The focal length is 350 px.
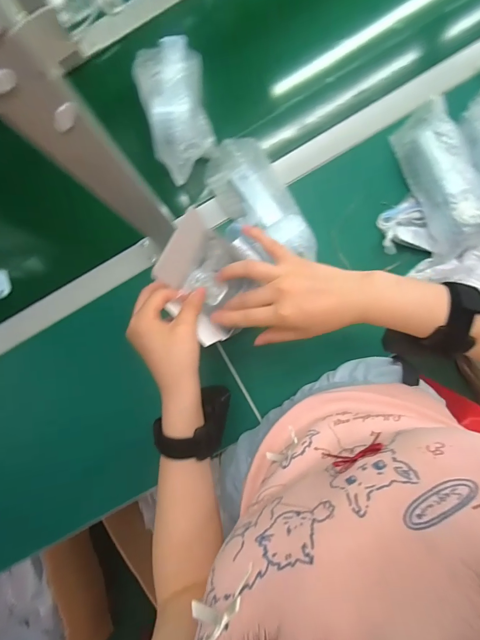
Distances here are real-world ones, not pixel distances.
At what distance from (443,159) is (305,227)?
0.194 metres

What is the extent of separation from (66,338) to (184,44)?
596mm

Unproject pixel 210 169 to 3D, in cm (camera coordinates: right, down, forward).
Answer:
(-4.3, -22.2, 51.3)

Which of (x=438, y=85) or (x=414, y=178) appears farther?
(x=438, y=85)

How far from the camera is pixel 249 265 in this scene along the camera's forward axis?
1.054 ft

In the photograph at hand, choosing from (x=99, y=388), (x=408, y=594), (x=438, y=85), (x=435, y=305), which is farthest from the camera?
(x=99, y=388)

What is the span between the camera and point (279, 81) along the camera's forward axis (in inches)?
36.42

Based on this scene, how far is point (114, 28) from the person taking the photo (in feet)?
1.865

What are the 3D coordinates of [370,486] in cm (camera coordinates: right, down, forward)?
(7.4, 9.5, 19.8)

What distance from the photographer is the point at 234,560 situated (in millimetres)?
208

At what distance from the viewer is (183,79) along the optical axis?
1.640 ft

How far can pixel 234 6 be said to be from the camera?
813 millimetres

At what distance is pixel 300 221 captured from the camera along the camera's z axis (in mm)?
463

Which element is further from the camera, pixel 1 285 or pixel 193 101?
pixel 1 285

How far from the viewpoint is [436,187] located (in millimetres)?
466

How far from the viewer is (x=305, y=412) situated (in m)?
0.352

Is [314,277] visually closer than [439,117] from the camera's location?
Yes

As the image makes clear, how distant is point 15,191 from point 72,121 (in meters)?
0.617

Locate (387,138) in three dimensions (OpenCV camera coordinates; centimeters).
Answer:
(21.8, -26.7, 51.1)

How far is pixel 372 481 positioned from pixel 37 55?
0.295m

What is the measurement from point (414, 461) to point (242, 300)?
0.200m

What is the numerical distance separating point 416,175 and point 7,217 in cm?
77.0

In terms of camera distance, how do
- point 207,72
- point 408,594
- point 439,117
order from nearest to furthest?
1. point 408,594
2. point 439,117
3. point 207,72
